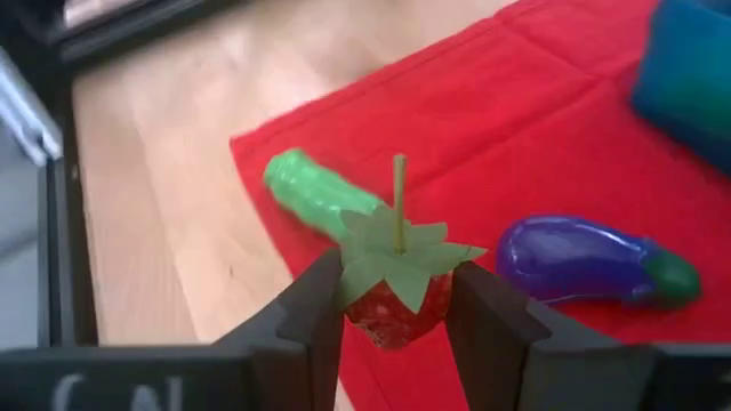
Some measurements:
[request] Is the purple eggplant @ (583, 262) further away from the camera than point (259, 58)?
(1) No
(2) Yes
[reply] 1
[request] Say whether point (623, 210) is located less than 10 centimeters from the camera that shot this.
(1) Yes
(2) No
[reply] 2
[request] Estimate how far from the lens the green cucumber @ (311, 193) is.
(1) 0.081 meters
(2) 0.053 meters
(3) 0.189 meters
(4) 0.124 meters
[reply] 3
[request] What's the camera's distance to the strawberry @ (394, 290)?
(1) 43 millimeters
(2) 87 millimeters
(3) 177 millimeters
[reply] 2
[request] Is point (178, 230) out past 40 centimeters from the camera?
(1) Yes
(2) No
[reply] 2
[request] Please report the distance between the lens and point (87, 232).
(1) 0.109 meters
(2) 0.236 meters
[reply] 2
